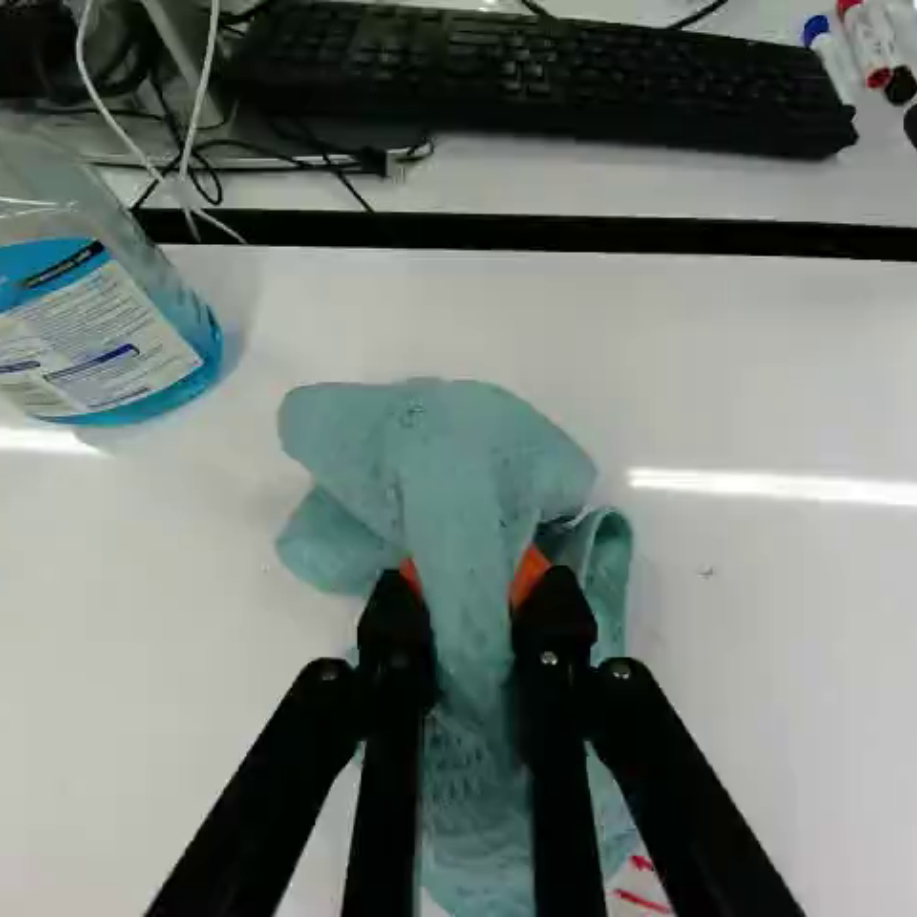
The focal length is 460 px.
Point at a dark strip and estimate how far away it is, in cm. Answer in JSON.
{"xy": [268, 228], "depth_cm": 32.4}
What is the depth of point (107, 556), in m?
0.25
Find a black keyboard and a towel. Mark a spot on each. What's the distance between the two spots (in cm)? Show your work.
Black keyboard: at (434, 67), depth ≈ 31.7 cm
Towel: at (438, 472), depth ≈ 12.7 cm
Offset in the image plane ≈ 28.7 cm
Depth offset = 31.7 − 12.7 = 19.0 cm
Total distance = √(offset in the image plane² + depth offset²) = √(28.7² + 19.0²) = 34.4 cm
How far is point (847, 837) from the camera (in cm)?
20.2
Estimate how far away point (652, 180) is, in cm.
32.6
